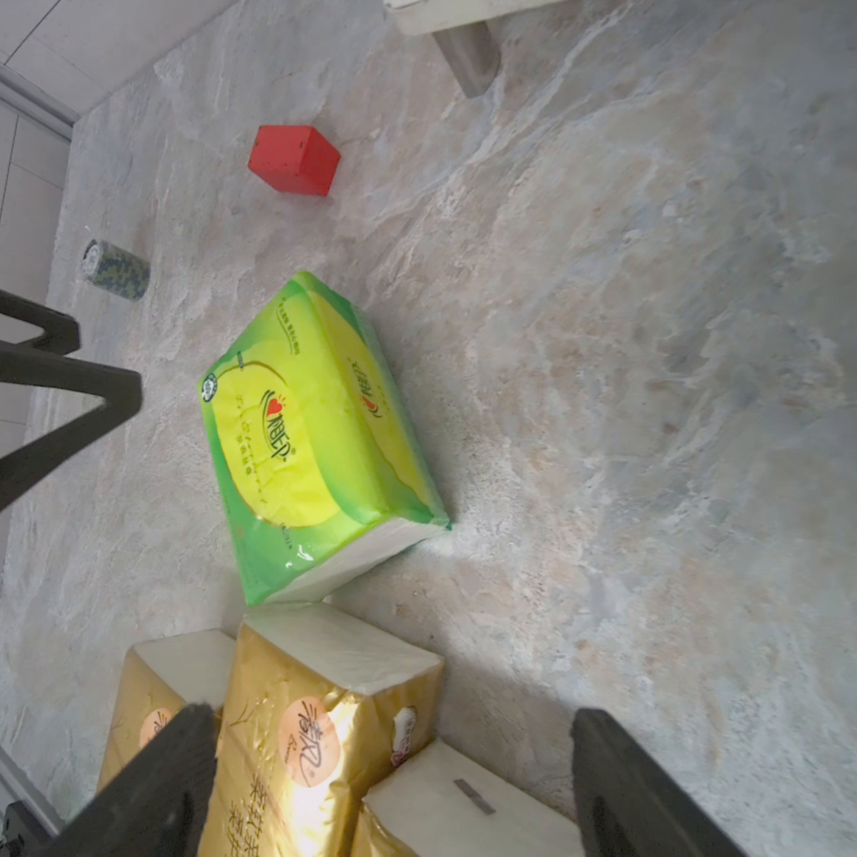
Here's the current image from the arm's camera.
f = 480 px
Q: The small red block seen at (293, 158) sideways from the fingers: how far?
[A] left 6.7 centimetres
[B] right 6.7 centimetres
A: A
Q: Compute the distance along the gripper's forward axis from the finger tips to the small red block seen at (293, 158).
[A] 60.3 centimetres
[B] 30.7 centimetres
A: B
